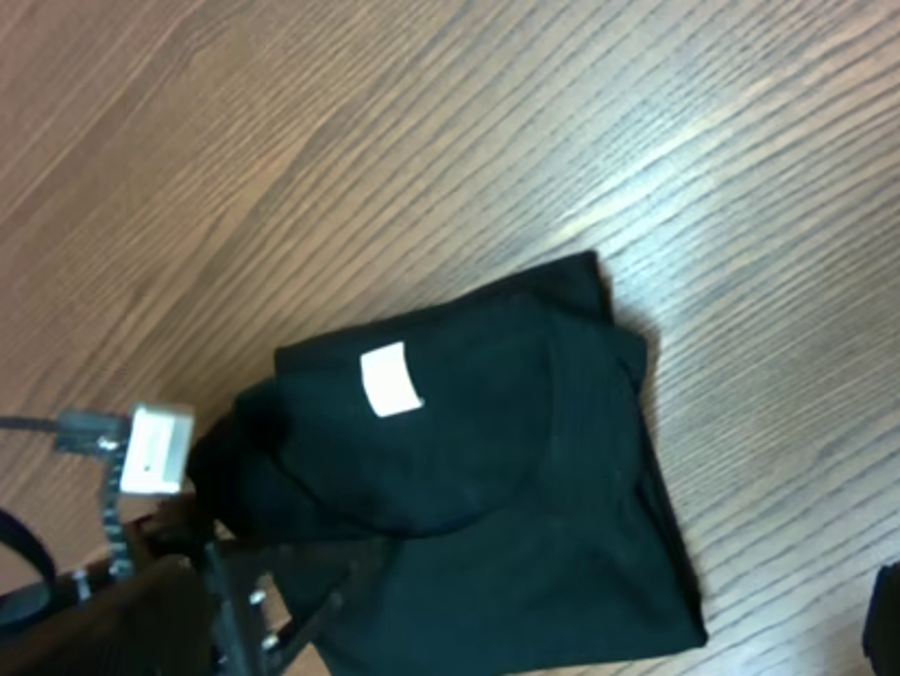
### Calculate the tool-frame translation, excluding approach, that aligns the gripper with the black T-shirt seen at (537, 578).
0.2 centimetres to the left; 19.7 centimetres down

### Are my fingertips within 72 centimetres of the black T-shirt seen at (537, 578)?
Yes

